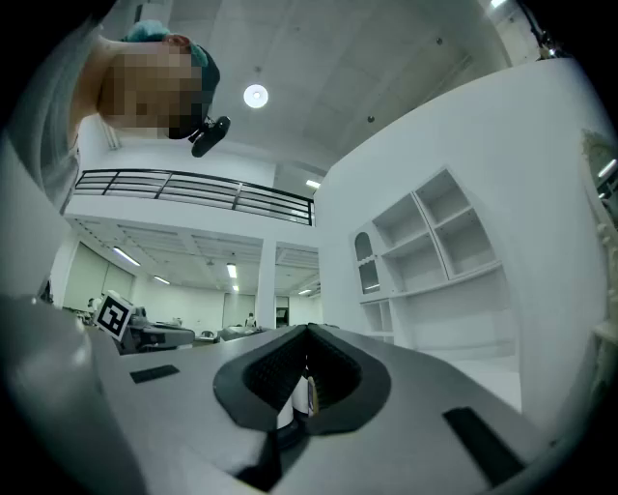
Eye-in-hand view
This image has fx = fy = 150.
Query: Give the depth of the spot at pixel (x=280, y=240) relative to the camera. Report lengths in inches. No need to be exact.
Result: 95in
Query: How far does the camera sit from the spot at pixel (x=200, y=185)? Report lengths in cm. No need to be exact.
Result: 242cm
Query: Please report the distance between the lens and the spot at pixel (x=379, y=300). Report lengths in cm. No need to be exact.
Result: 100cm
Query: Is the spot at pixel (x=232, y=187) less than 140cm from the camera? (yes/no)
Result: no
